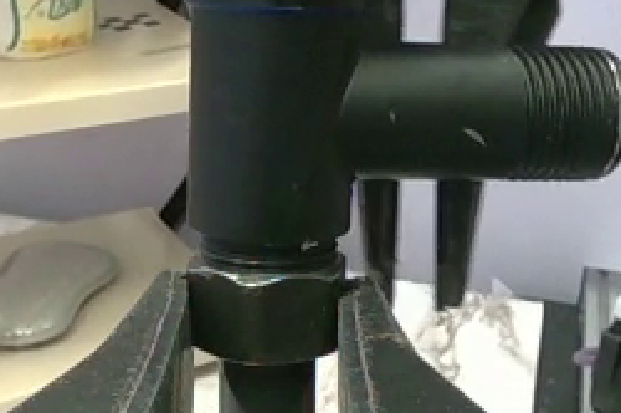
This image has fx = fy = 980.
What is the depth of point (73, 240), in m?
0.849
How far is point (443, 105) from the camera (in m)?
0.136
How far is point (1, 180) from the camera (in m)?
0.963
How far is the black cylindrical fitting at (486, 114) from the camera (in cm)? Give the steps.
True span ~ 1.8 cm
Edges: (486, 51), (486, 177)
Apparent span = 177 - 51 = 126 px
Depth = focal length * true span / apparent span = 980 * 1.8 / 126 = 14.0 cm
